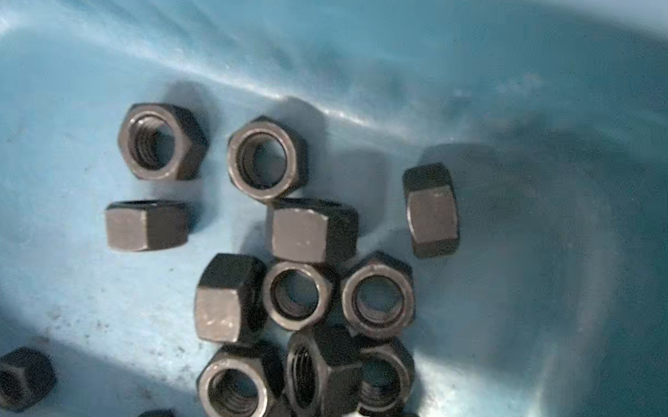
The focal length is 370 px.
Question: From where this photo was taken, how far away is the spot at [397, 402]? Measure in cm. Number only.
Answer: 10.1

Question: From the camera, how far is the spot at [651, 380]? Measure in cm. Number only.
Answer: 8.0

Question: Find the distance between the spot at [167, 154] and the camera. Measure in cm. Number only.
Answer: 11.7

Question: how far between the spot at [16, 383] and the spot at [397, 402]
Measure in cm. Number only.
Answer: 13.2

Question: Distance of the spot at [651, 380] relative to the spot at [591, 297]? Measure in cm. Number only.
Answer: 2.3

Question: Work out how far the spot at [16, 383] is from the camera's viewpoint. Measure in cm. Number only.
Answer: 12.8

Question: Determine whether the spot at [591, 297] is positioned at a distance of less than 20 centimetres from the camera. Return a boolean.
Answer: true

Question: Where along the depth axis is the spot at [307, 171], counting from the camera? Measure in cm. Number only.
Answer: 11.0

